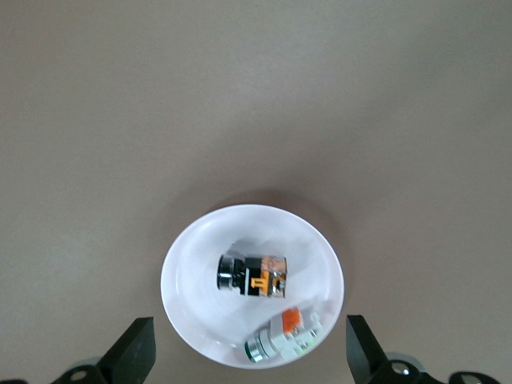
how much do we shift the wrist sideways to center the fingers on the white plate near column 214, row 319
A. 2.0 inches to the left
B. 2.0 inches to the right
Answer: A. 2.0 inches to the left
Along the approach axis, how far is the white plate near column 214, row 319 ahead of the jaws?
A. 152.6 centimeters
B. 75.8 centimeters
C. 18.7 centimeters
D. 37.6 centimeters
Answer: C. 18.7 centimeters
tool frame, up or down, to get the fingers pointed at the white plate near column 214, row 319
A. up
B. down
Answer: B. down
